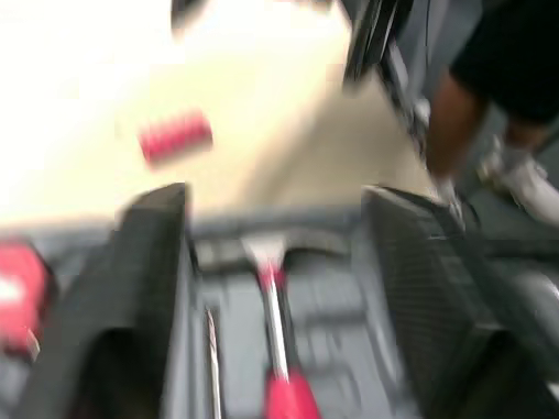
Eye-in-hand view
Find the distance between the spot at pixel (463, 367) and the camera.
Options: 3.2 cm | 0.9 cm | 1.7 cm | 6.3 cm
6.3 cm
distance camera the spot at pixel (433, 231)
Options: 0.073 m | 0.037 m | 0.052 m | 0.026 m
0.073 m
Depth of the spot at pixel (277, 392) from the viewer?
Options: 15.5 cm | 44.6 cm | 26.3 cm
15.5 cm
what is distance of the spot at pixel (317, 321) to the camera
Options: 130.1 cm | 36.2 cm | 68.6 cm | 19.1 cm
19.1 cm
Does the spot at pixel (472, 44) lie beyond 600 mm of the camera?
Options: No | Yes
Yes
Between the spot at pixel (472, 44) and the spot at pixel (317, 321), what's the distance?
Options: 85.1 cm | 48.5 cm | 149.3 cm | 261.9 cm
85.1 cm
